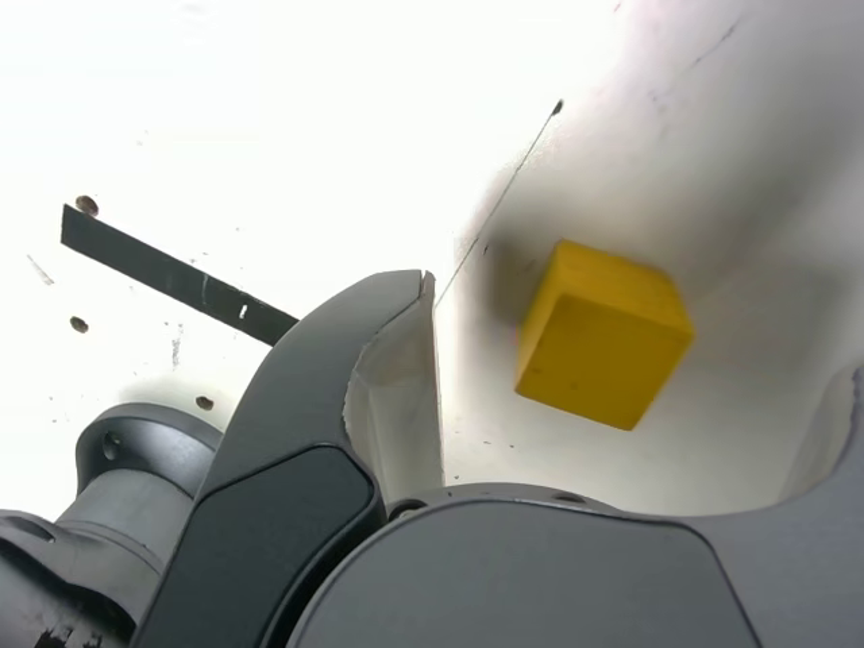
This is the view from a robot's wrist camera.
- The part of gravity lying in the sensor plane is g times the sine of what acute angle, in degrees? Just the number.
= 33
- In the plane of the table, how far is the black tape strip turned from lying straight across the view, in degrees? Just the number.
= 26
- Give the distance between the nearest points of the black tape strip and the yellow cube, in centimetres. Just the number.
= 9.3
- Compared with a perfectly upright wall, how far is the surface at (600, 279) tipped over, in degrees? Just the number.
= 1
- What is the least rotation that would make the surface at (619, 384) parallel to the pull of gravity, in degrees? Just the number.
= 89
